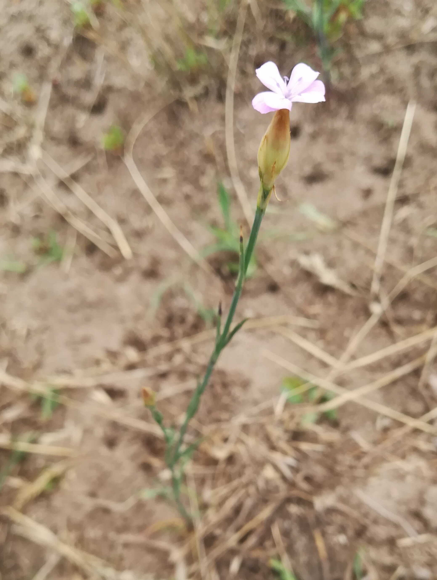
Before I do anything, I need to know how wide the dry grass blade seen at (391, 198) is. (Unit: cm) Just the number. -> 0.2
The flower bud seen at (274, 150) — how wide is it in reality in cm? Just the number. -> 0.4
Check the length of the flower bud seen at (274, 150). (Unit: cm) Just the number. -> 1.4
